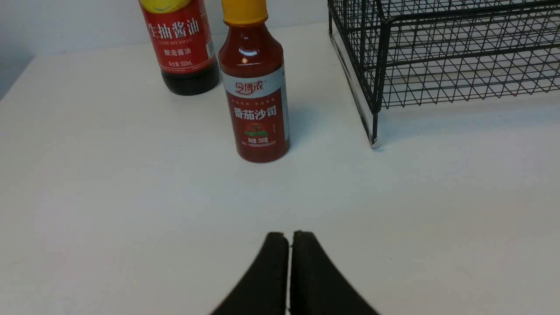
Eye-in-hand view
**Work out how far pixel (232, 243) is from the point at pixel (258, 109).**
4.2 inches

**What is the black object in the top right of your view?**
A wire rack

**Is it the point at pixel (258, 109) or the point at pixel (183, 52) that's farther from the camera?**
the point at pixel (183, 52)

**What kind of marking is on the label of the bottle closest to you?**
Printed Chinese characters

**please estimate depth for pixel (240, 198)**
13.0 inches

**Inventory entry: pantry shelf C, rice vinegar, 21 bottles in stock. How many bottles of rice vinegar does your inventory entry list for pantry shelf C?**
The entry lists 21 bottles of rice vinegar.

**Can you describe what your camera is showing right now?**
Two sauce bottles with Chinese labels and a black wire rack stand on a pale surface, with the dark gripper reaching in from the bottom edge.

